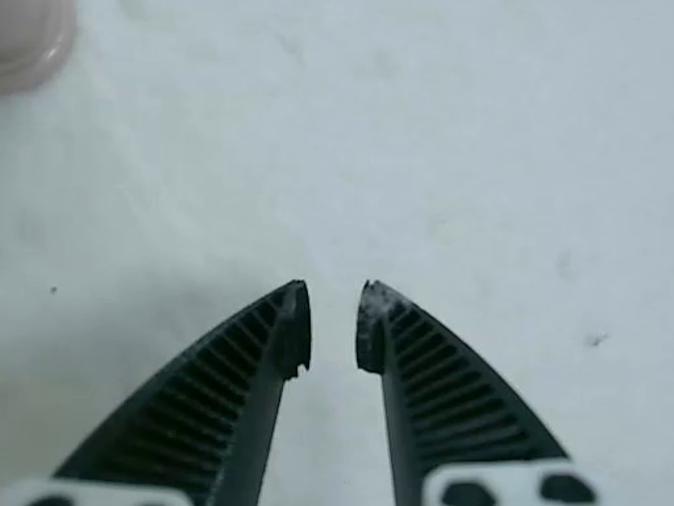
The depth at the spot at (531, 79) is 20.3 cm.
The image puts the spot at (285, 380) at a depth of 12.5 cm.
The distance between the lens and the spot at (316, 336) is 17.5 cm.
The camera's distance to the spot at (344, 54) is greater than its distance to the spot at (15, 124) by 2.6 cm.
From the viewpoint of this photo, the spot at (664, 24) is 22.1 cm away.
